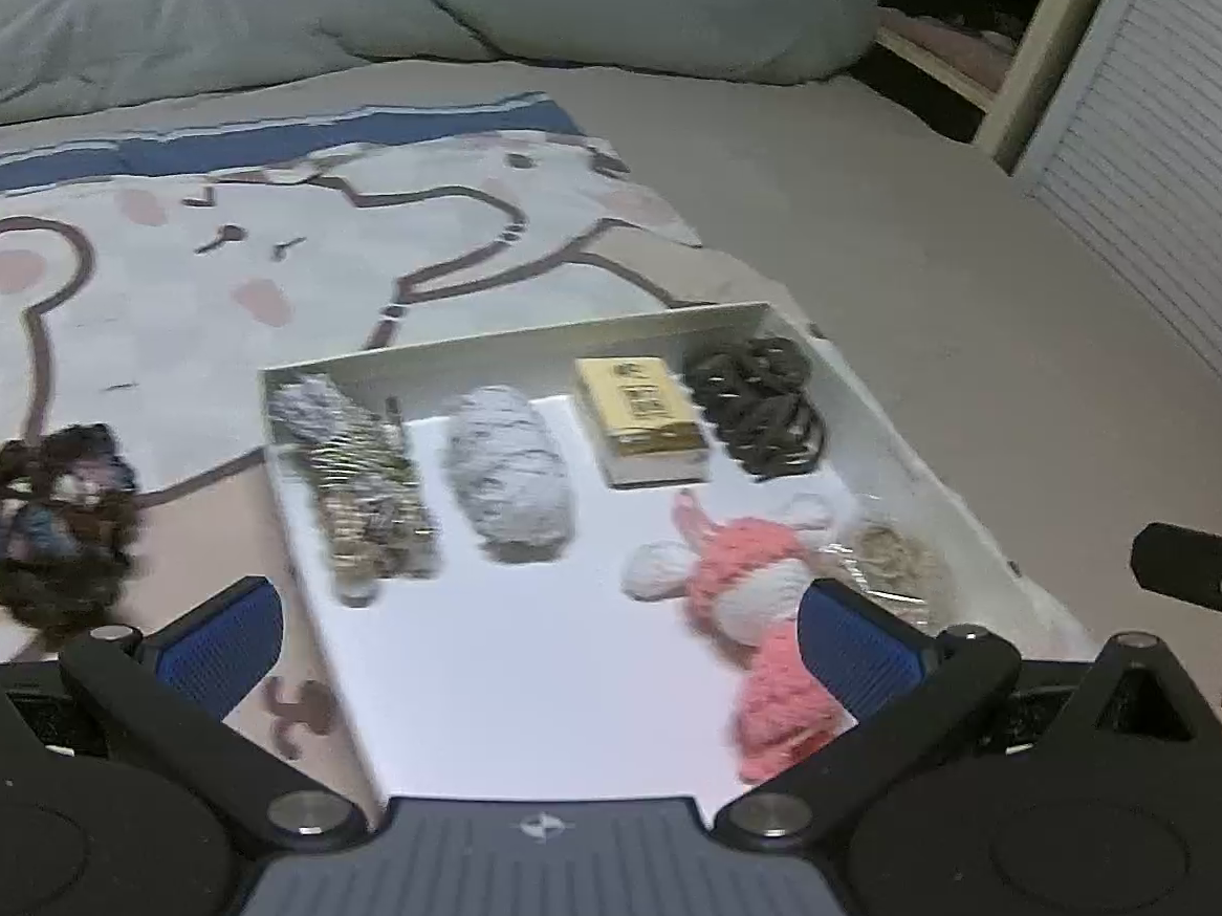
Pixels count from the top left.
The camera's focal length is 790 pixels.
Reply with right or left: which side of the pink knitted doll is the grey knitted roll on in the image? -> left
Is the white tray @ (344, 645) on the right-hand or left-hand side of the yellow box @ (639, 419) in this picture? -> left
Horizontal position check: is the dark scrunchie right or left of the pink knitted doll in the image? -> left
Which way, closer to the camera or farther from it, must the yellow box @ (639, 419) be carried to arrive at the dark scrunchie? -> closer
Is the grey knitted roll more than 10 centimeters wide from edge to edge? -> no
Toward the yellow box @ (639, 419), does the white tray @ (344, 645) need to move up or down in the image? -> up
